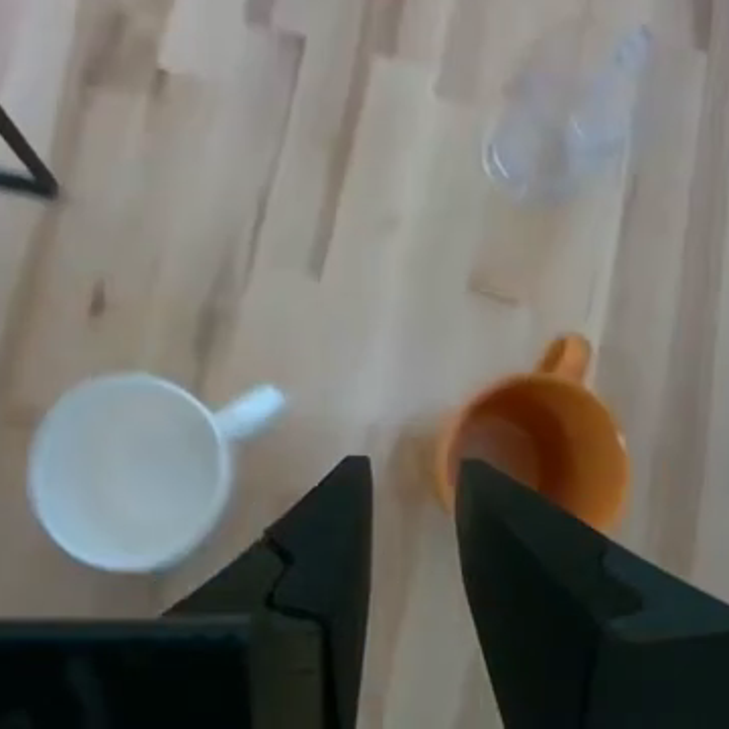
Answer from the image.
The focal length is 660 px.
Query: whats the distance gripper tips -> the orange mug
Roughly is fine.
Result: 28 cm.
